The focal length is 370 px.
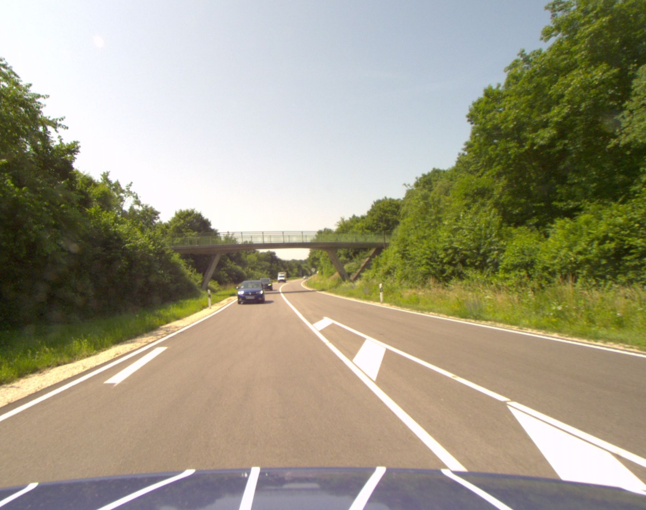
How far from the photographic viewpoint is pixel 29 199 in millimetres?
9861

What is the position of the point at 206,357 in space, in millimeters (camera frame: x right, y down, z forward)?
(-2580, 2244, 7652)

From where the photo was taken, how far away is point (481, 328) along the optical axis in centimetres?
1166

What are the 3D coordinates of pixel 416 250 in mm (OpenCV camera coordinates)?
(5852, -185, 26452)

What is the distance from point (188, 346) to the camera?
8929mm

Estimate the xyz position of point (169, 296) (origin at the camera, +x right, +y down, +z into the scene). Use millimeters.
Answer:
(-11577, 3084, 25887)

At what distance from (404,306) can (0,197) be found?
55.6ft

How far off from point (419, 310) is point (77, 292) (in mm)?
14978

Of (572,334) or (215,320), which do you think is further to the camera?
(215,320)

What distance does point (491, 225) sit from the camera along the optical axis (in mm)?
21815

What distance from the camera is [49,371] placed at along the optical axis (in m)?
6.44

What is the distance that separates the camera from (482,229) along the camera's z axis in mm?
21244

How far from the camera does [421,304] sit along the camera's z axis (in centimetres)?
2086

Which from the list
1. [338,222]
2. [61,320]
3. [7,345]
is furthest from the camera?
[338,222]

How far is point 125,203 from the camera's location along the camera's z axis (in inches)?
1511

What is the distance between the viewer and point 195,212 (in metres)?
52.4

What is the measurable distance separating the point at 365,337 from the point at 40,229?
10.4 m

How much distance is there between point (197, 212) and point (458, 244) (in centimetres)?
4075

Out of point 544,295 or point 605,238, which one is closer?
point 544,295

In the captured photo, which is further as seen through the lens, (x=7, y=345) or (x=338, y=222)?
(x=338, y=222)

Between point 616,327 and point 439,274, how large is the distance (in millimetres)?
13593

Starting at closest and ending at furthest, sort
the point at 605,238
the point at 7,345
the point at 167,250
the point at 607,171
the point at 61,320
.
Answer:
the point at 7,345, the point at 61,320, the point at 605,238, the point at 607,171, the point at 167,250

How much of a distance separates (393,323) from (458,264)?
1361cm
